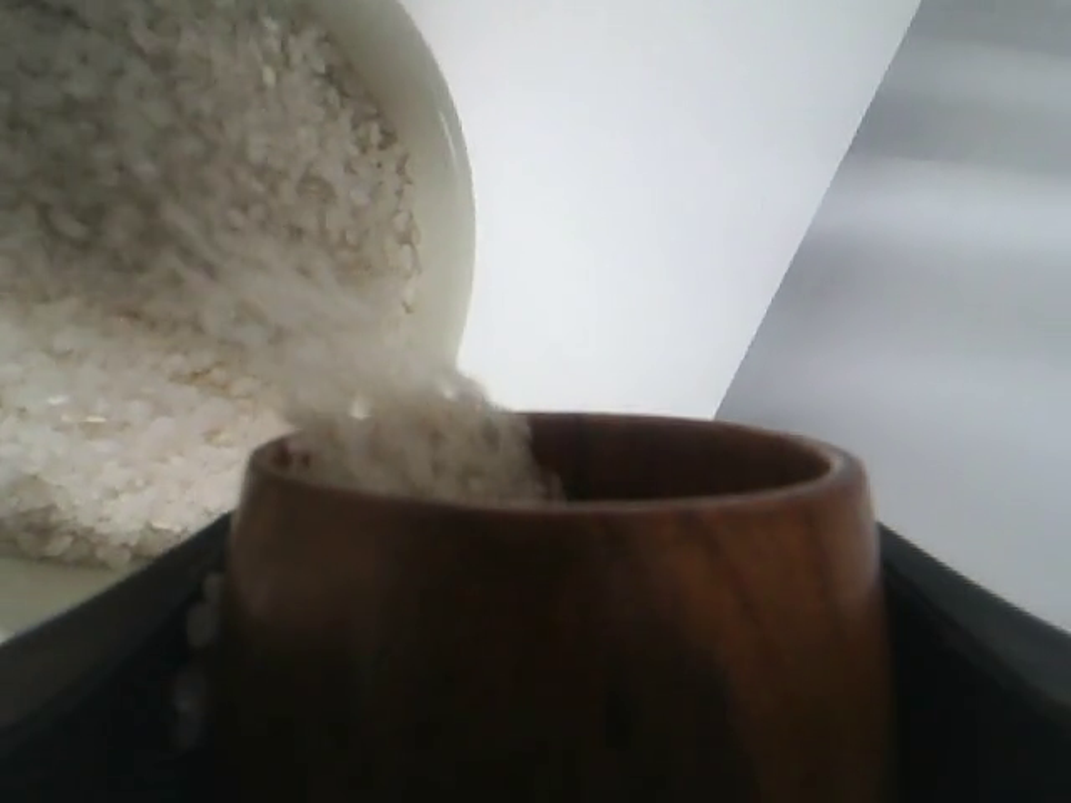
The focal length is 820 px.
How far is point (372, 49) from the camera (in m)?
0.155
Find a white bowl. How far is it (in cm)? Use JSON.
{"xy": [439, 184], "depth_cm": 17.9}
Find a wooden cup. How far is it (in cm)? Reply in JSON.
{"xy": [553, 618], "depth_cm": 6.7}
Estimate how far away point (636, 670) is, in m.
0.068
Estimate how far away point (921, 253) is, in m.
0.616
